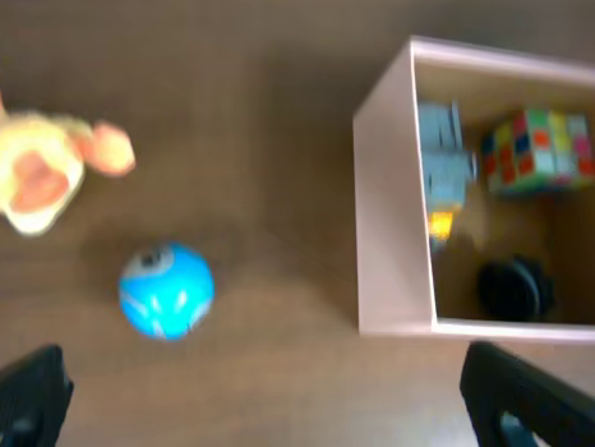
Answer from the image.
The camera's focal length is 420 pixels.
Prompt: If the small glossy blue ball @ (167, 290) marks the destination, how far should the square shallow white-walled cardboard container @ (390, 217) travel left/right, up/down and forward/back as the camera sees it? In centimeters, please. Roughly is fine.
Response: left: 14, down: 4 and back: 4

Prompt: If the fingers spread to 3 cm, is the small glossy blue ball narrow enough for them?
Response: no

